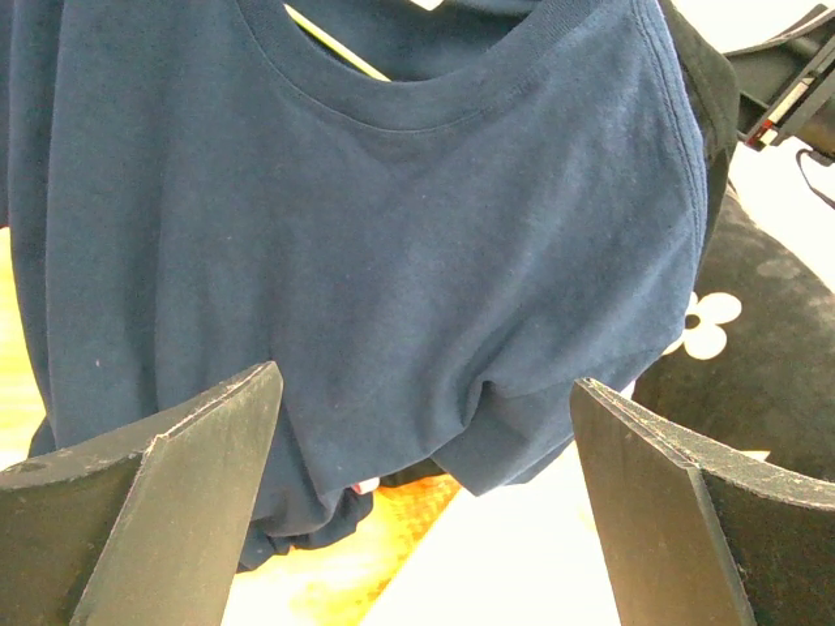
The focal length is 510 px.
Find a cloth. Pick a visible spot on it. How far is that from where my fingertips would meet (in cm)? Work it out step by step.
Where the fingertips would meet: at (422, 381), depth ≈ 14.9 cm
Cloth: at (448, 247), depth ≈ 24.8 cm
Ahead = object depth − fingertip depth = 24.8 − 14.9 = 9.9 cm
Right of the fingertips ≈ 1.2 cm
Down from the fingertips ≈ -5.3 cm
Total distance = √(ahead² + right² + down²) = √(9.9² + 1.2² + (-5.3)²) = 11.3 cm
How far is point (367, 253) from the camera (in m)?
0.264
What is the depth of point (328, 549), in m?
0.447
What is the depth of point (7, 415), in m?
0.396
